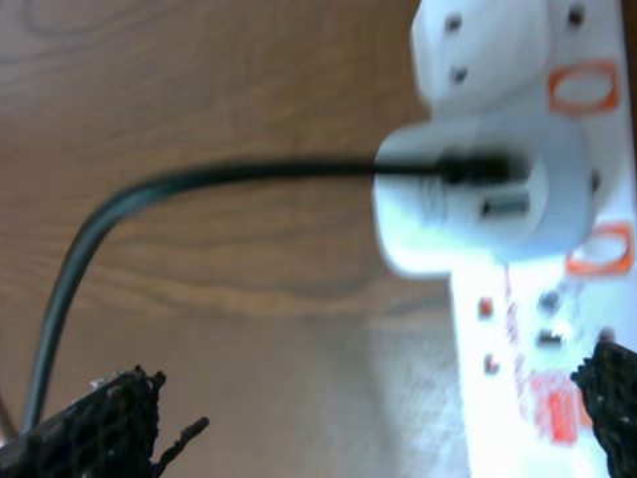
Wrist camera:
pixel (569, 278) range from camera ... 14.6 cm
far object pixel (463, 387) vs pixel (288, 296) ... pixel (288, 296)
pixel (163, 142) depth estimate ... 29.7 cm
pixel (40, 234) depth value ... 40.6 cm
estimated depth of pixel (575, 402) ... 14.8 cm
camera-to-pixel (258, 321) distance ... 26.5 cm
